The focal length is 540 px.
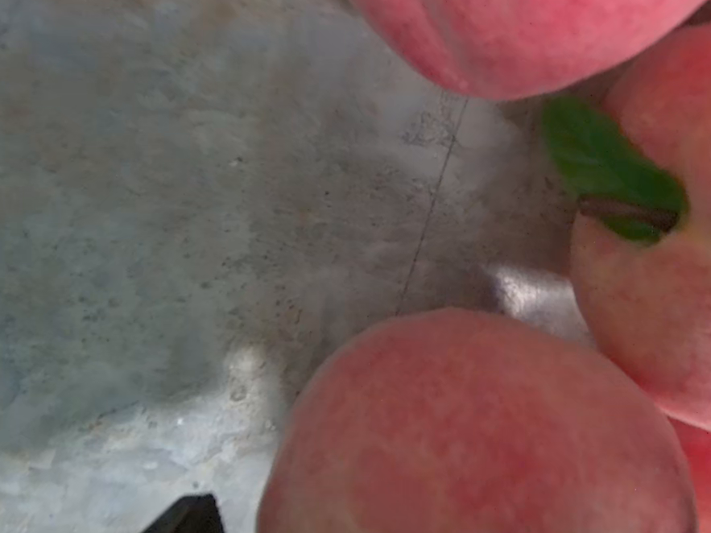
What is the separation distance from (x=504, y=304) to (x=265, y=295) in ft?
0.197

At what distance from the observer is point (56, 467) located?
135mm

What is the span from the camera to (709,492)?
0.112m

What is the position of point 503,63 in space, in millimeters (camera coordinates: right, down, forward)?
(21, -27, 73)

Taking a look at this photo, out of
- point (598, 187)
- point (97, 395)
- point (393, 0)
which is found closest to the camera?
point (393, 0)

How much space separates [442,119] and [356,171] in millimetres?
23

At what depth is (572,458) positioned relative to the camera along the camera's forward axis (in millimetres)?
79

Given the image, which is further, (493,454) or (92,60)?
(92,60)

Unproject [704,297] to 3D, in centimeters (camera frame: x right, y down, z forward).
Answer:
(6.0, 0.5, 8.4)

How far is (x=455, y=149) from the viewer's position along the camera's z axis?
12.5 cm

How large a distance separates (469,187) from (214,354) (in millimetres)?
68

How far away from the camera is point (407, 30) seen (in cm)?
7.7

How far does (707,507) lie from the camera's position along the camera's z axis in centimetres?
11.1

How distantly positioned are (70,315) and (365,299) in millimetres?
60

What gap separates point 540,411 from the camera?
0.084 metres

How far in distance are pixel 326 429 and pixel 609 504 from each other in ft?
0.149

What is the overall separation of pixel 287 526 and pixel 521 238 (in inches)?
3.22

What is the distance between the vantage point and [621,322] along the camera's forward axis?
102mm

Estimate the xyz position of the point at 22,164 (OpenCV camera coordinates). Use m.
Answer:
(-0.060, -0.018, 0.113)

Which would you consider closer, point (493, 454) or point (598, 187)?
point (493, 454)

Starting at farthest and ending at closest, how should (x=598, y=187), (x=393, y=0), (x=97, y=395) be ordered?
(x=97, y=395)
(x=598, y=187)
(x=393, y=0)

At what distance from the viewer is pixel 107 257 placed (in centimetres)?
12.1

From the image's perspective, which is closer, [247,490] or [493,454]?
[493,454]
